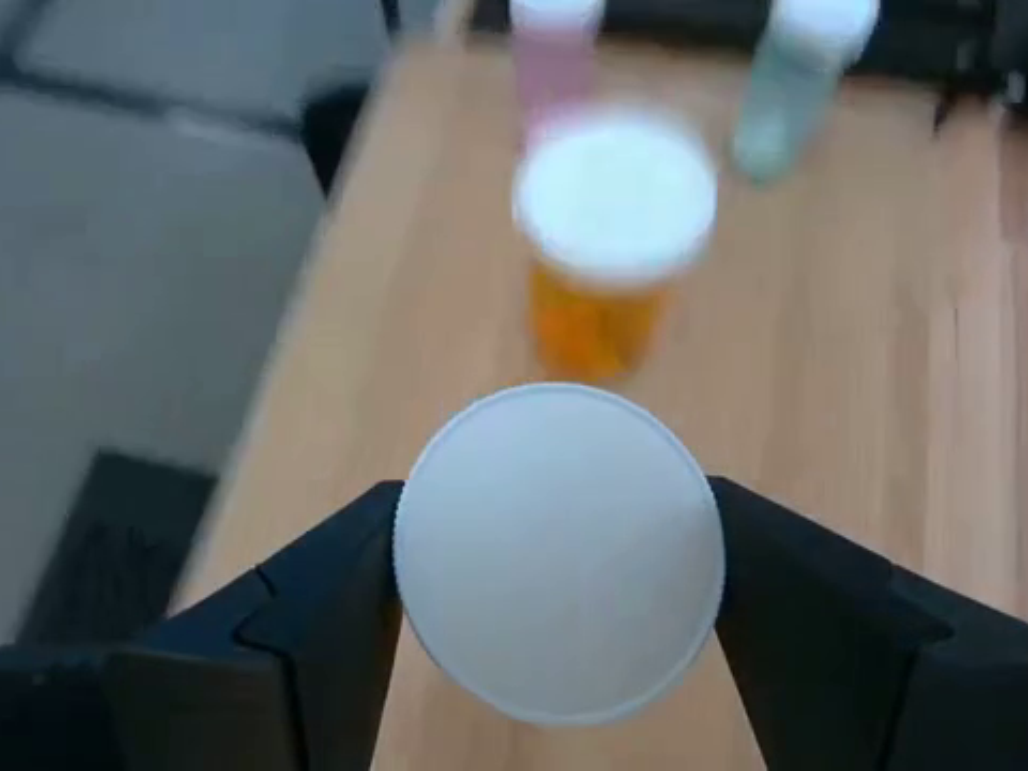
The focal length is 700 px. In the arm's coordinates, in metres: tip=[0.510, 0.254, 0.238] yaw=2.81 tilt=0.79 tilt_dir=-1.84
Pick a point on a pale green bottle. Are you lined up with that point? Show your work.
Pale green bottle: at (791, 78)
Spot straight below the gripper: (548, 513)
Offset right in the image ≈ 0.075 m
Offset up in the image ≈ 0.137 m
Image right, in the arm's axes = (cos(yaw), sin(yaw)) = (cos(2.81), sin(2.81)) = (-0.946, 0.326)
Image up, in the arm's axes = (-sin(yaw), cos(yaw)) = (-0.326, -0.946)
Move = offset right × image right + offset up × image up = 0.075 × (-0.946, 0.326) + 0.137 × (-0.326, -0.946) = (-0.116, -0.105) m
Target = tip + move = (0.510, 0.254) + (-0.116, -0.105) = (0.394, 0.149) m
Distance to move = √((-0.116)² + (-0.105)²) = 0.156 m
Lined up (within 0.02 m)? 0.156 ≥ 0.02, so no
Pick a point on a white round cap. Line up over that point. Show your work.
White round cap: at (560, 549)
Spot straight below the gripper: (548, 513)
Offset right in the image ≈ 0.001 m
Offset up in the image ≈ -0.009 m
Image right, in the arm's axes = (cos(yaw), sin(yaw)) = (cos(2.81), sin(2.81)) = (-0.946, 0.326)
Image up, in the arm's axes = (-sin(yaw), cos(yaw)) = (-0.326, -0.946)
Move = offset right × image right + offset up × image up = 0.001 × (-0.946, 0.326) + (-0.009) × (-0.326, -0.946) = (0.002, 0.009) m
Target = tip + move = (0.510, 0.254) + (0.002, 0.009) = (0.512, 0.263) m
Distance to move = √(0.002² + 0.009²) = 0.009 m
Lined up before moving (within 0.02 m)? 0.009 < 0.02, so yes
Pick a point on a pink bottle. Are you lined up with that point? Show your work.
Pink bottle: at (553, 52)
Spot straight below the gripper: (548, 513)
Offset right in the image ≈ 0.007 m
Offset up in the image ≈ 0.141 m
Image right, in the arm's axes = (cos(yaw), sin(yaw)) = (cos(2.81), sin(2.81)) = (-0.946, 0.326)
Image up, in the arm's axes = (-sin(yaw), cos(yaw)) = (-0.326, -0.946)
Move = offset right × image right + offset up × image up = 0.007 × (-0.946, 0.326) + 0.141 × (-0.326, -0.946) = (-0.053, -0.131) m
Target = tip + move = (0.510, 0.254) + (-0.053, -0.131) = (0.457, 0.123) m
Distance to move = √((-0.053)² + (-0.131)²) = 0.141 m
Lined up (within 0.02 m)? 0.141 ≥ 0.02, so no
